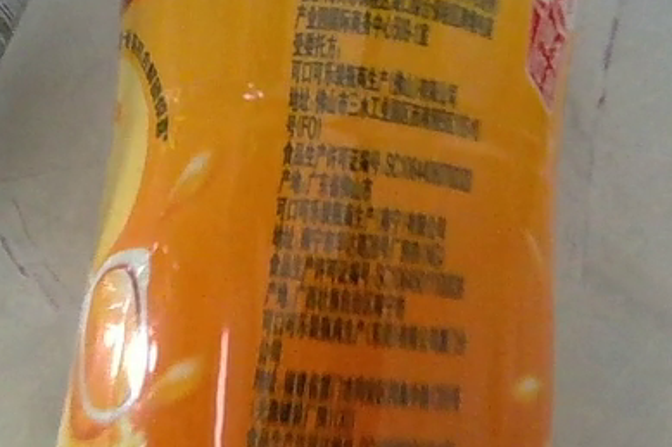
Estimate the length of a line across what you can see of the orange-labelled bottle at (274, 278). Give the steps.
Physical size ≈ 4.9 cm
Edge pixels: (94, 265), (552, 299)
Size in the image = √((552 - 94)² + (299 - 265)²) = 459 px
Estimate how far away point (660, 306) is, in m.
0.125
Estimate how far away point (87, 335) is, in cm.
7.2
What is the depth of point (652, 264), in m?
0.125
